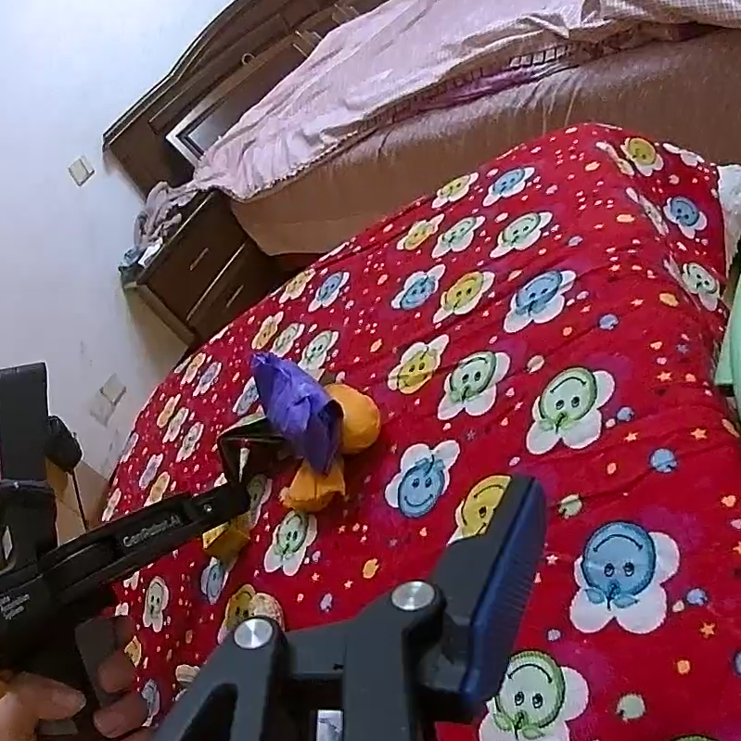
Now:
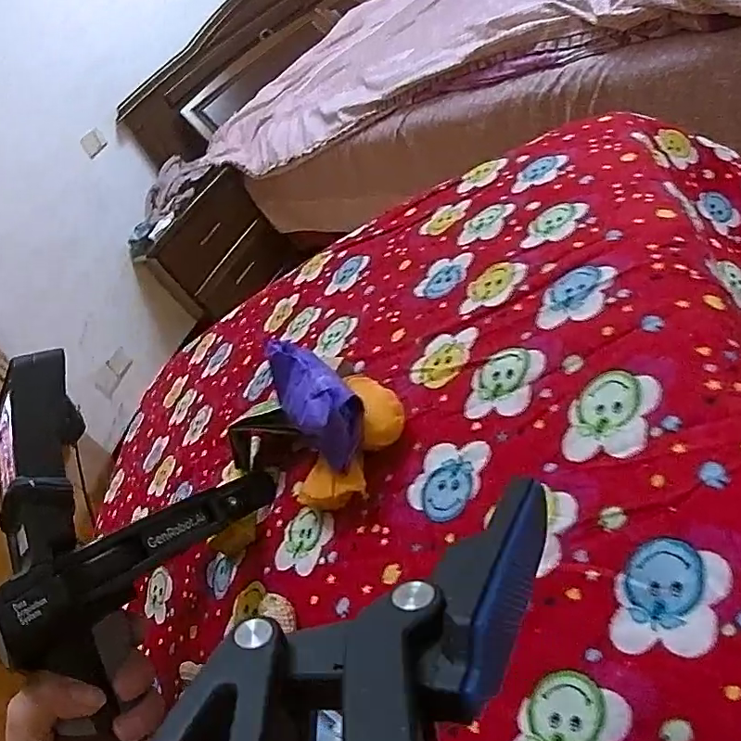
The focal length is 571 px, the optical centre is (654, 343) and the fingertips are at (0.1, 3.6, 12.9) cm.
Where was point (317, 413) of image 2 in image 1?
[298, 419]
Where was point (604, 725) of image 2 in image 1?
[564, 702]
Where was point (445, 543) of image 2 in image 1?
[420, 538]
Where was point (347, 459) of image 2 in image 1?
[327, 462]
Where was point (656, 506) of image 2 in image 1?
[610, 492]
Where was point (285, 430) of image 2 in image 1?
[270, 439]
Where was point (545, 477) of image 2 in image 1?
[509, 470]
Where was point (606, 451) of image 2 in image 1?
[565, 443]
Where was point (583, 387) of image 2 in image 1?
[545, 384]
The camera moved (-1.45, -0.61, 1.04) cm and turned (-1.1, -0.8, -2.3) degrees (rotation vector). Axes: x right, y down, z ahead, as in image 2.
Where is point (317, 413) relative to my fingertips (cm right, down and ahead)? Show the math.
In image 1: (298, 419)
Lens distortion: large, but it has little effect on this depth
Without the rotation = (298, 419) rotated by (1.1, 0.8, 2.3) degrees = (307, 393)
Shift in y = 393 - 413 = -20 px
Pixels from centre = 393 - 343 = 50 px
Depth = (focal length · move down - pixels from centre · move ahead) / shift = (571 · (-0.61) - 50 · 1.04) / (-20) = (-348.31 - 52) / (-20) = -400.31 / (-20) = 20.0 cm
Right of the camera ≈ -13.6 cm
Down from the camera ≈ 2.8 cm
From the fingertips = (right, down, depth) - fingertips = (-13.6, 2.8, 20.0) - (0.1, 3.6, 12.9) = (-13.7, -0.8, 7.1) cm
Is that point where the fingertips would close? no
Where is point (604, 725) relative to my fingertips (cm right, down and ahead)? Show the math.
In image 1: (564, 702)
Lens distortion: too large to triangulate
Estimated depth ≈ 13.5 cm
Right of the camera ≈ -1.4 cm
Down from the camera ≈ 10.8 cm
From the fingertips = (right, down, depth) - fingertips = (-1.4, 10.8, 13.5) - (0.1, 3.6, 12.9) = (-1.5, 7.2, 0.6) cm
Is that point where the fingertips would close? no
